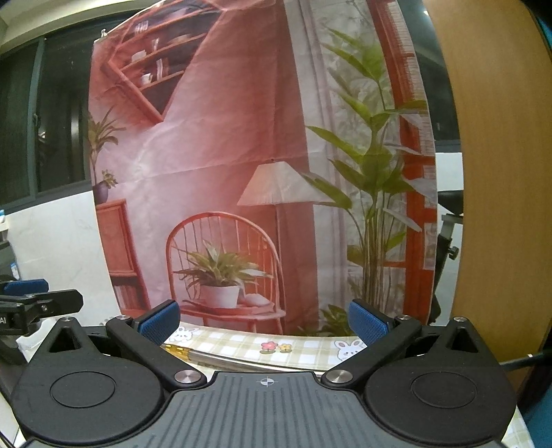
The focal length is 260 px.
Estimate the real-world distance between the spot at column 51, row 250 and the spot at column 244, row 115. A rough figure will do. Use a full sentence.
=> The 3D distance between the spot at column 51, row 250 and the spot at column 244, row 115 comes to 132 cm.
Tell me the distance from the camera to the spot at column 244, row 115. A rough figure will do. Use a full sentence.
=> Looking through the camera, the spot at column 244, row 115 is about 70 cm away.
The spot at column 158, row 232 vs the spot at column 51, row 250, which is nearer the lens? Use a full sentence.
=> Of the spot at column 158, row 232 and the spot at column 51, row 250, nearest the camera position is the spot at column 158, row 232.
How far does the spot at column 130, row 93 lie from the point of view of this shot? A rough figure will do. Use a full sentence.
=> The distance between the lens and the spot at column 130, row 93 is 75 cm.
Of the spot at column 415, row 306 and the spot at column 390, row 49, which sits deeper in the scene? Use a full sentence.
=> Between the spot at column 415, row 306 and the spot at column 390, row 49, the one lying at greater depth is the spot at column 415, row 306.
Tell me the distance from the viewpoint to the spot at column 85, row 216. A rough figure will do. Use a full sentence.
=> The camera sees the spot at column 85, row 216 at a depth of 118 cm.
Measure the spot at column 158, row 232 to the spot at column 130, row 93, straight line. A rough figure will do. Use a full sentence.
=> A string stretched from the spot at column 158, row 232 to the spot at column 130, row 93 would measure 55 cm.
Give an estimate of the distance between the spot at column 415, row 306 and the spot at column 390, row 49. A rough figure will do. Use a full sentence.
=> The segment joining the spot at column 415, row 306 and the spot at column 390, row 49 has a length of 82 cm.
